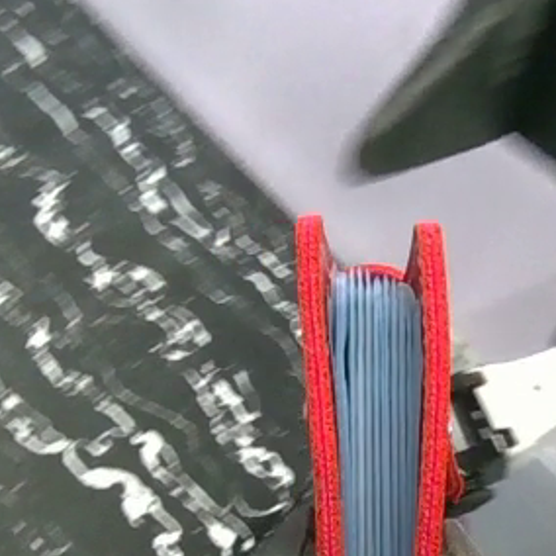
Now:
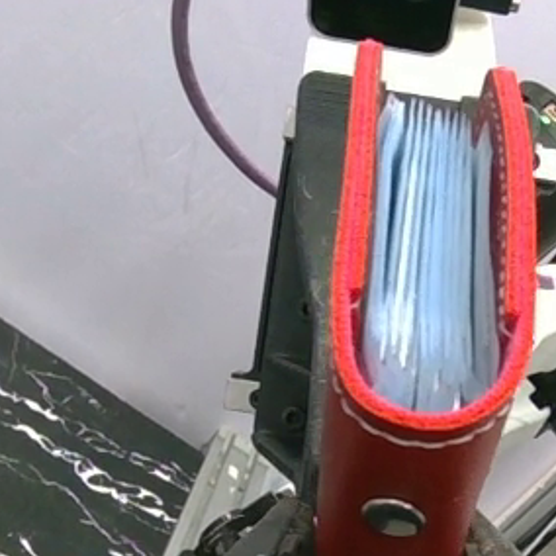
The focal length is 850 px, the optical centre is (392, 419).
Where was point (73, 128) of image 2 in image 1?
[345, 2]
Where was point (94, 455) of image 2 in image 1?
hidden
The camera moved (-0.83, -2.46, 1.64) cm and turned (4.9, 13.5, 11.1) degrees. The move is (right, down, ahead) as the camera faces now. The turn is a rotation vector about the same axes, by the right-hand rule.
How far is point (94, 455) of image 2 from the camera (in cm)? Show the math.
Same point in image 1: hidden, so can't triangulate
Depth ≈ 70.4 cm
